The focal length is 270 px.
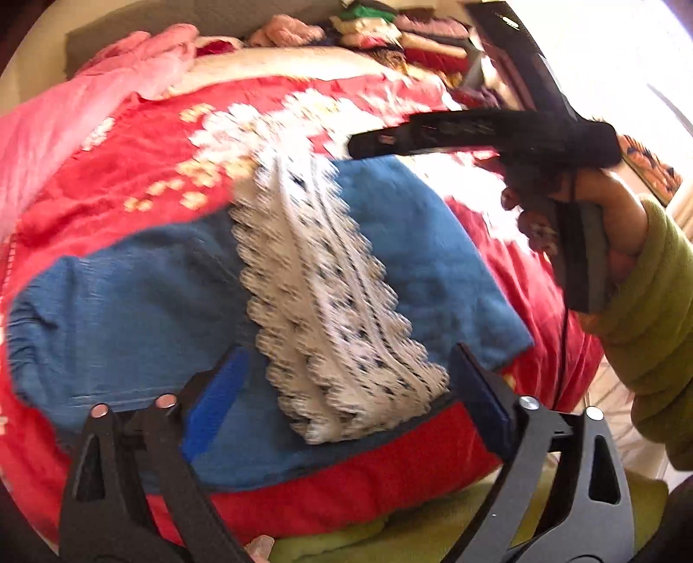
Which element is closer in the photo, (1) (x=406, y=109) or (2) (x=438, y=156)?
(2) (x=438, y=156)

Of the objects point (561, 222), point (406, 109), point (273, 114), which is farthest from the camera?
point (406, 109)

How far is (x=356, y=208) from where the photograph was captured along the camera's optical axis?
197mm

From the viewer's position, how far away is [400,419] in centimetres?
12.0

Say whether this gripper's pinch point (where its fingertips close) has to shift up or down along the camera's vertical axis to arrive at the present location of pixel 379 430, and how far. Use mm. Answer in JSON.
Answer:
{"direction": "down", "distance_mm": 43}

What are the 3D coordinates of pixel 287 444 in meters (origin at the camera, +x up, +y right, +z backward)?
(-0.082, -0.029, -0.110)

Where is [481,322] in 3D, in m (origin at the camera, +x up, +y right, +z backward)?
(-0.032, 0.096, -0.171)

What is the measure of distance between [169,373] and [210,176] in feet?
0.627

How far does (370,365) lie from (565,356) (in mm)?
204

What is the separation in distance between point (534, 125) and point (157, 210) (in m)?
0.279

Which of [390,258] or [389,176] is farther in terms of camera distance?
[389,176]

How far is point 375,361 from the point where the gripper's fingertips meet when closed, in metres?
0.018

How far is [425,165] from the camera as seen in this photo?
299 mm

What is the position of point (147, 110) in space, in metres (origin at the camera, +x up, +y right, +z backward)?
(0.337, -0.403, -0.347)

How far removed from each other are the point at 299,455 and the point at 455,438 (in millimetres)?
98

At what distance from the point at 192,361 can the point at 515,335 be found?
0.209 m

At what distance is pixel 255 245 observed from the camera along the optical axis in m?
0.163

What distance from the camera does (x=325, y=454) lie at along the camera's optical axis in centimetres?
11.2

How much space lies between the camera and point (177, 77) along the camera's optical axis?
0.541 meters

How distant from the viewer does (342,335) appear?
137mm

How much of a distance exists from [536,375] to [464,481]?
10.0 centimetres

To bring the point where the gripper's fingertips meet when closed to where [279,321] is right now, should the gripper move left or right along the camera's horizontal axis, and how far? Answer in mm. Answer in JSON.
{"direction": "left", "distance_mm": 37}

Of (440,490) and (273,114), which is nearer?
(440,490)

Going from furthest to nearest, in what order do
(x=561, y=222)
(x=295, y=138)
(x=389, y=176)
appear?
(x=295, y=138) → (x=389, y=176) → (x=561, y=222)

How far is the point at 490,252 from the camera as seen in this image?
0.225 metres

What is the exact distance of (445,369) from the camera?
142 millimetres

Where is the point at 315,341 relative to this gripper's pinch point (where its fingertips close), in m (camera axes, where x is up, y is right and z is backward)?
(0.001, -0.016, -0.004)
